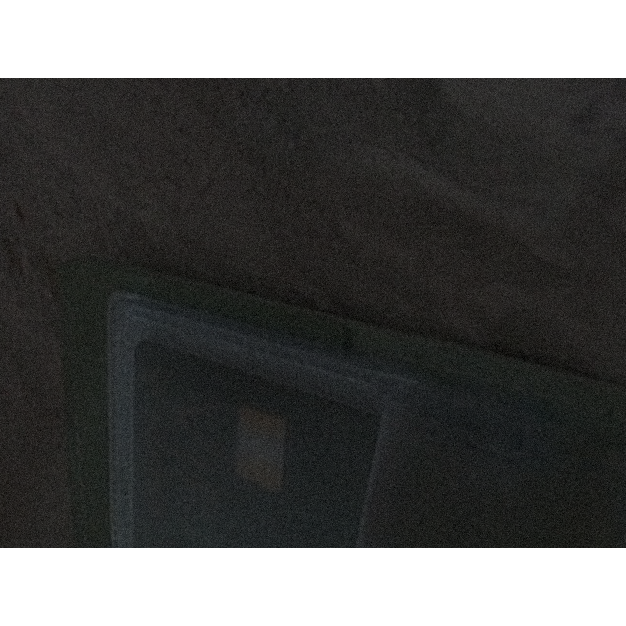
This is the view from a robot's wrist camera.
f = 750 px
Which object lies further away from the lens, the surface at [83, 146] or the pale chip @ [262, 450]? surface at [83, 146]
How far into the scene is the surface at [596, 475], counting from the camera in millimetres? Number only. 81
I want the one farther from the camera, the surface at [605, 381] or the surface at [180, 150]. surface at [180, 150]
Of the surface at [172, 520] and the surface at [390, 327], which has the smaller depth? surface at [390, 327]
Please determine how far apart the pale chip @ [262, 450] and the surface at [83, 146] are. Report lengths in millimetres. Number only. 66
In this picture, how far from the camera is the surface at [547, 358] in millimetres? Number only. 86
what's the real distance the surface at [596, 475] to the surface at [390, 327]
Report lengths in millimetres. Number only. 33
